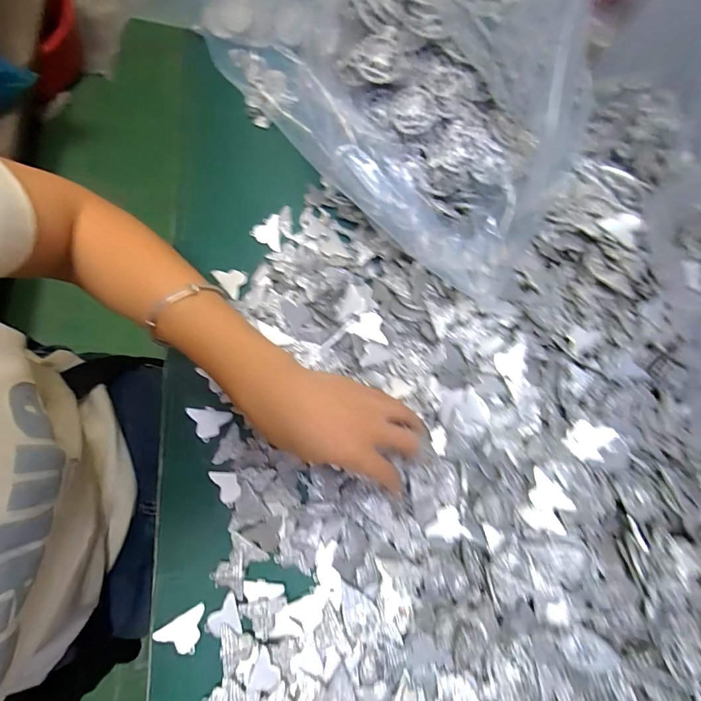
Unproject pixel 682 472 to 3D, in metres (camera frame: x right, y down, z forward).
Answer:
(0.291, 0.107, 0.343)

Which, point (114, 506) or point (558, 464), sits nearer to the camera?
point (558, 464)

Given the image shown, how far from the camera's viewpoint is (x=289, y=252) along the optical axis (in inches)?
15.39

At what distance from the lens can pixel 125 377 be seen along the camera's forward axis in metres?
0.418

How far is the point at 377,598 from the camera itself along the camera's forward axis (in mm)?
309

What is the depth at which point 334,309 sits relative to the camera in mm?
358

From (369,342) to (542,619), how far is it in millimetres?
253

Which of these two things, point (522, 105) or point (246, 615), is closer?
point (246, 615)

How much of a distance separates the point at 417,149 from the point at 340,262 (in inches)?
4.71

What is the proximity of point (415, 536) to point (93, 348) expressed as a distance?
41.6 centimetres

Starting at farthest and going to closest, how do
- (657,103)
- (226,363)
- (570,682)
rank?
(657,103) → (570,682) → (226,363)

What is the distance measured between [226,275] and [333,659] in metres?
0.332

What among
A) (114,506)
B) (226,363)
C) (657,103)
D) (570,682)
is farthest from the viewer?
(657,103)

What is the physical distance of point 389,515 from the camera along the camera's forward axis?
0.317m

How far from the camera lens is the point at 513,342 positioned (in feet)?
1.114

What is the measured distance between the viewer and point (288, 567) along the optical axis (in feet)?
1.039

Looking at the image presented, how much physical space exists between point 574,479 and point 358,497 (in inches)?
7.03

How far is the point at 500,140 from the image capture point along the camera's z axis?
334mm

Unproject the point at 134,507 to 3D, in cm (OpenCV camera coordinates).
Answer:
(-21.8, 15.8, 39.5)

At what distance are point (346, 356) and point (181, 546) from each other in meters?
0.209

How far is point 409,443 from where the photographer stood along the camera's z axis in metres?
0.288

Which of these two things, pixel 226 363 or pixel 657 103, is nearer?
pixel 226 363

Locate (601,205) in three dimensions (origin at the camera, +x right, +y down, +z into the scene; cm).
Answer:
(24.7, -14.2, 38.4)
